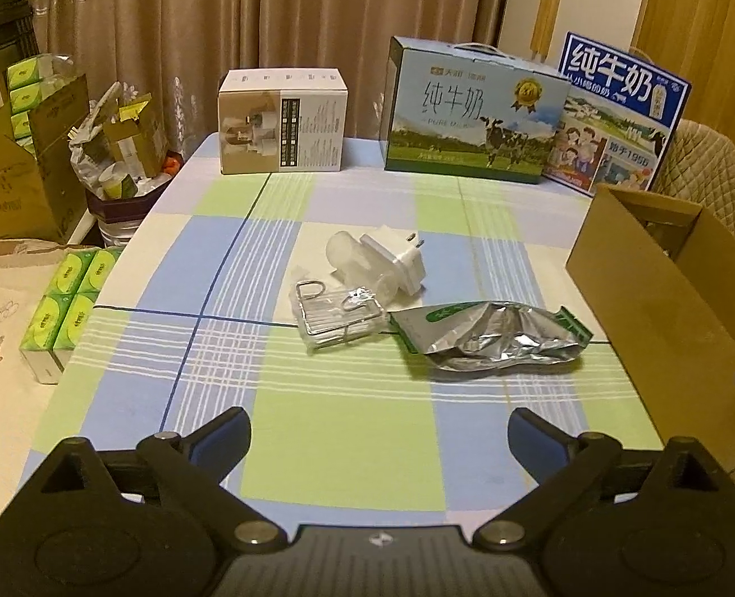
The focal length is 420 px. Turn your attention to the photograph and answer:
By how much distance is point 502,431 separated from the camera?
32.3 cm

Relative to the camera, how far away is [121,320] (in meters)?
0.367

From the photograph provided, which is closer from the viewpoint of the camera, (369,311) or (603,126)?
(369,311)

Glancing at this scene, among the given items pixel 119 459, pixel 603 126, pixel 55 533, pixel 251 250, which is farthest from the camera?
pixel 603 126

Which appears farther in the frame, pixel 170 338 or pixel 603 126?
pixel 603 126

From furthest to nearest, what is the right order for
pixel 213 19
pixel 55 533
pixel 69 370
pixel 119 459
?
pixel 213 19 → pixel 69 370 → pixel 119 459 → pixel 55 533

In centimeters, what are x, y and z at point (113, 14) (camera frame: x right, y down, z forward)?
(-94.4, -105.2, 106.4)

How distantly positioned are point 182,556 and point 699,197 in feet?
3.403

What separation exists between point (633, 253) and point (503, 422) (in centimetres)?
21.9

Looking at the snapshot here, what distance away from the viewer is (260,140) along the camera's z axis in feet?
1.822

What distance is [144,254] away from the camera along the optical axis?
0.440 m

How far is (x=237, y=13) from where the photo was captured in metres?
1.134

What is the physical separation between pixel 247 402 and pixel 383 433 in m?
0.111

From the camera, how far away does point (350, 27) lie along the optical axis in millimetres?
1257

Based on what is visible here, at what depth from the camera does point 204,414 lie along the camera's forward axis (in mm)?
308

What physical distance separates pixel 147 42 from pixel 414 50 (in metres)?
1.267

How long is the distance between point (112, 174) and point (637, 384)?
114.2 centimetres

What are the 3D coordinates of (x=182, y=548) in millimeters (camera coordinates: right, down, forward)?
(-29, 38, 51)

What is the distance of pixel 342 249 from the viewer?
41.0 cm

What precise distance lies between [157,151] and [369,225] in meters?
0.797

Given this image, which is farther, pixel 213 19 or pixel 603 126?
pixel 213 19

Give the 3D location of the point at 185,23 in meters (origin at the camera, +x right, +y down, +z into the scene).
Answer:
(-0.655, -0.981, 1.156)

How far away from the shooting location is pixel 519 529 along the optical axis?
0.058 meters
